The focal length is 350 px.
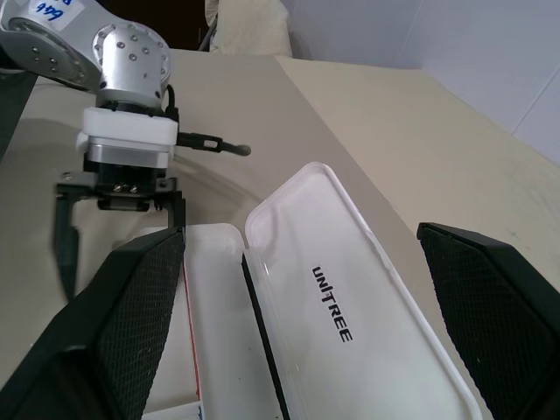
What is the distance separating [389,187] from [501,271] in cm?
37.3

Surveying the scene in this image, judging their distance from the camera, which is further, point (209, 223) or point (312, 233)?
point (209, 223)

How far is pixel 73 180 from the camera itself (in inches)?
8.24

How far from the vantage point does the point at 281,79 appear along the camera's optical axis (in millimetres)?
626

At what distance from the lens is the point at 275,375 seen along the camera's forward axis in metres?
0.21

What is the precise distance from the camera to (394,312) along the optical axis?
17.4 centimetres

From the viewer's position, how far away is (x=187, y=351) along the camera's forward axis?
0.21m

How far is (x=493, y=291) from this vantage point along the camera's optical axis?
0.07m

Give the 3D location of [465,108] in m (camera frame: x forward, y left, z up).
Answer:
(0.721, -0.399, 0.215)

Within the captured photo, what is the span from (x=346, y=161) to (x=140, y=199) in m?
0.29

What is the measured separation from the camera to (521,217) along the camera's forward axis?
43.4 centimetres

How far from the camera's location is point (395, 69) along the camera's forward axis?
0.81 metres

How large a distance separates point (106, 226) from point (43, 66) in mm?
120

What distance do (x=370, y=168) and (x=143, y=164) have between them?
0.32 meters

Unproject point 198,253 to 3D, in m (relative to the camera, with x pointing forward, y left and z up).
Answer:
(0.273, 0.061, -0.034)

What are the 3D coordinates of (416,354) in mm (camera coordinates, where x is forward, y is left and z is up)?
(160, -66, -67)

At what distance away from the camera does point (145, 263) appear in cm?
7.4

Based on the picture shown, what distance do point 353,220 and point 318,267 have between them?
37mm

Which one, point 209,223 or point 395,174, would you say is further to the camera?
point 395,174

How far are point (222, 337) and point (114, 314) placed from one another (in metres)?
0.18

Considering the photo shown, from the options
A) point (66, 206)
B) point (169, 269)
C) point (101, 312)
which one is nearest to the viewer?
point (101, 312)

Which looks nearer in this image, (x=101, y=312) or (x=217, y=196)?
(x=101, y=312)

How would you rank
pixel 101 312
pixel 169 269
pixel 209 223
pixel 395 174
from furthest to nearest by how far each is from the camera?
pixel 395 174
pixel 209 223
pixel 169 269
pixel 101 312
